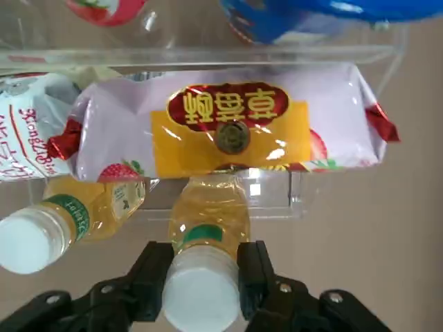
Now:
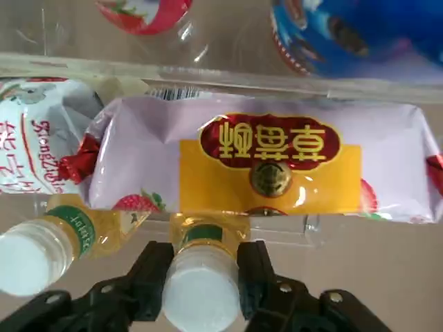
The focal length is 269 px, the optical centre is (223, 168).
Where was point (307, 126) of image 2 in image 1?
[259, 89]
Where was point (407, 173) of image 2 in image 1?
[349, 121]
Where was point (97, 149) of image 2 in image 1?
[80, 129]
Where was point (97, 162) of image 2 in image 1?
[80, 140]
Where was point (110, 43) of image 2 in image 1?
[87, 45]
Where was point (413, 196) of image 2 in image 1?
[357, 140]
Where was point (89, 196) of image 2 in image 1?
[77, 170]
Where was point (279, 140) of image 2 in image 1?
[236, 104]
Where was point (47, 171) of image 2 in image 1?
[37, 154]
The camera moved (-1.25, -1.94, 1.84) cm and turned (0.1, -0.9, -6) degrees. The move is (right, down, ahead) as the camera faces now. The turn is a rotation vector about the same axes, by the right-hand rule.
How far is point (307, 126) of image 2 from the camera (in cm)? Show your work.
Same point in image 1: (259, 89)
Lens distortion: small
Corrected for the turn = (259, 89) rotated by (-0.1, 0.9, 6) degrees = (271, 94)
Shift in x = 271 - 307 = -36 px
Pixels from centre = 271 - 223 = 48 px
Depth = (focal length · move right - pixels from centre · move ahead) / shift = (269 · (-1.25) - 48 · 1.84) / (-36) = (-336.25 - 88.32) / (-36) = -424.57 / (-36) = 11.8 cm
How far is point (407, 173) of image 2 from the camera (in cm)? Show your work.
Same point in image 1: (349, 121)
Lens distortion: small
Corrected for the turn = (349, 121) rotated by (-0.1, 0.9, 6) degrees = (358, 135)
Shift in x = 358 - 407 = -49 px
Pixels from centre = 358 - 223 = 135 px
Depth = (focal length · move right - pixels from centre · move ahead) / shift = (269 · (-1.25) - 135 · 1.84) / (-49) = (-336.25 - 248.4) / (-49) = -584.65 / (-49) = 11.9 cm
